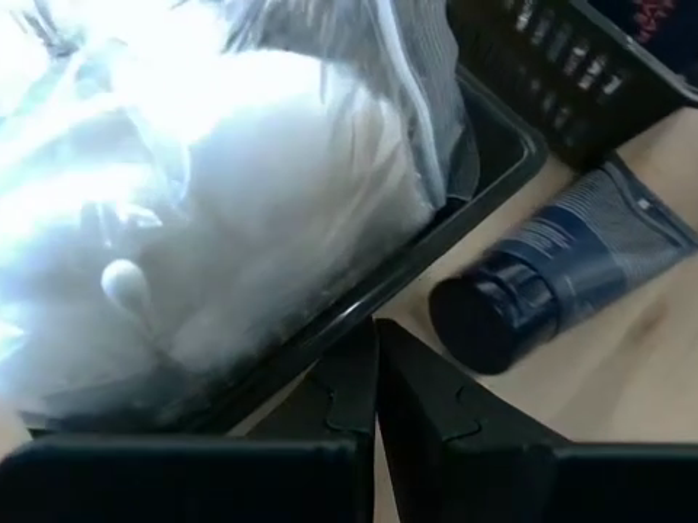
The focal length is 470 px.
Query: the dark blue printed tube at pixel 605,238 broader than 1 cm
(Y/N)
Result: Y
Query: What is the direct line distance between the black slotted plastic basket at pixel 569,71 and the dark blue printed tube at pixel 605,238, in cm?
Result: I'd say 5.2 cm.
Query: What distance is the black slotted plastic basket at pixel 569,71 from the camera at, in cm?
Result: It's 14.2 cm away.
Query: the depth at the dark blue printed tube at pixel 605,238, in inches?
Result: About 5.3 in from the camera.
